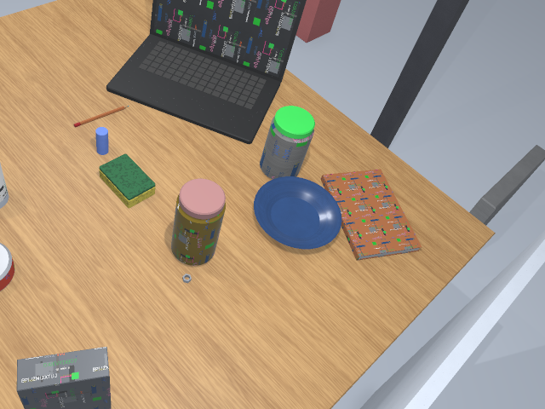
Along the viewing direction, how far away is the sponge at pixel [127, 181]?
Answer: 954 mm
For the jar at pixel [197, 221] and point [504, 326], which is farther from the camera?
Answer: point [504, 326]
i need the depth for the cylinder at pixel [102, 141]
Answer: 986 mm
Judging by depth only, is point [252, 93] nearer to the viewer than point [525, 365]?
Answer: yes
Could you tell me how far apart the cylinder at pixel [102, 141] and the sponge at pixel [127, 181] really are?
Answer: 98 mm
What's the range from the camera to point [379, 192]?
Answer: 1090 mm
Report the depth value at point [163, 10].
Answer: 1205 mm
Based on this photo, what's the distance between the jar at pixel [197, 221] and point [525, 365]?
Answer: 1563 mm
